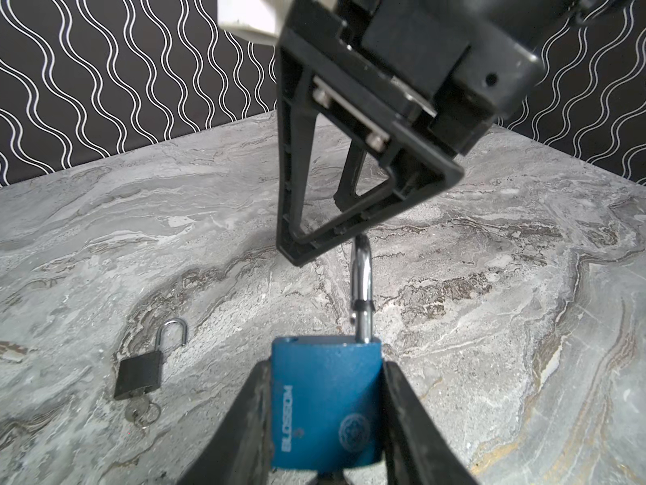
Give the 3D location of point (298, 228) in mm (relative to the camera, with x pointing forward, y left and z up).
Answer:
(117, 10, 6)

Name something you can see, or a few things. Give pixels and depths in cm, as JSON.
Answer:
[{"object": "shackle", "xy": [362, 285], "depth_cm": 9.7}, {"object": "table", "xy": [536, 294], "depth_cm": 30.2}, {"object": "small dark padlock", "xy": [139, 374], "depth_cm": 23.9}, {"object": "blue padlock", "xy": [327, 403], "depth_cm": 8.7}]

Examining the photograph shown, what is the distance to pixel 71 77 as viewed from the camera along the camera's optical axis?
1.374 ft

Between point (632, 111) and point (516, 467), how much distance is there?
1.900ft

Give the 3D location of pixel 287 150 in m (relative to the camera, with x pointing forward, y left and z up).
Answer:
(0.099, 0.013, 0.032)

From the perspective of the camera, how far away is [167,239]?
1.146ft

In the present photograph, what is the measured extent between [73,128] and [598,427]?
0.751 meters

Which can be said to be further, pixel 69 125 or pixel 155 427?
pixel 69 125

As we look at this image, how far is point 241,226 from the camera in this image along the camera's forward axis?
36.6 cm

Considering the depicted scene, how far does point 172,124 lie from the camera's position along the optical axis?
53.6 centimetres

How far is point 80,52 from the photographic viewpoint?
0.409m

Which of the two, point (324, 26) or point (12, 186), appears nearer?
point (324, 26)

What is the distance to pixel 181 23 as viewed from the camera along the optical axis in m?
0.458

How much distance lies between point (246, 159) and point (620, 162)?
685 mm

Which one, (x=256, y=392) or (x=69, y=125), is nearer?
(x=256, y=392)

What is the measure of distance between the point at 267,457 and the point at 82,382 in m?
0.249

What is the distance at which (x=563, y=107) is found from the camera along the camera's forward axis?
1.661ft

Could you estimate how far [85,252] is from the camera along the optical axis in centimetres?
33.4
